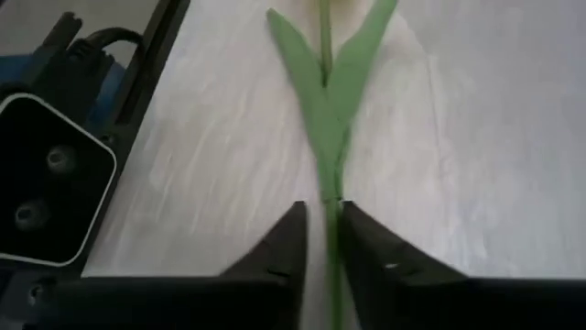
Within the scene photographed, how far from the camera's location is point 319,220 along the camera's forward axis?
0.318ft

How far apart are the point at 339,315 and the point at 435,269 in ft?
0.13

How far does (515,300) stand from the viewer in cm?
3.4

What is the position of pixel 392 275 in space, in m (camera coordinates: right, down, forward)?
(0.019, 0.022, 0.060)

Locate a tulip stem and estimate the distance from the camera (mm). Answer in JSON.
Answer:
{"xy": [327, 129], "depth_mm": 108}

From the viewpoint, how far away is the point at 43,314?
0.04m

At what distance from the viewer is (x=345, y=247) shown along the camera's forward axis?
0.09m

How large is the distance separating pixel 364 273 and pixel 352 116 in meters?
0.06

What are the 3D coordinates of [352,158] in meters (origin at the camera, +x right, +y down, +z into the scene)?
(0.020, -0.003, 0.105)

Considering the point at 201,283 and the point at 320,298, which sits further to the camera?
the point at 320,298

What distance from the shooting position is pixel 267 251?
0.07 m

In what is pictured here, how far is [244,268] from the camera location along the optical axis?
0.06 metres

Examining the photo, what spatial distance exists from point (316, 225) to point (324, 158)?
0.078 feet

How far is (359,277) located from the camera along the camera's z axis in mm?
80

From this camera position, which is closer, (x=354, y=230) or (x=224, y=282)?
(x=224, y=282)

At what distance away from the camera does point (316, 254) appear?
9.4cm
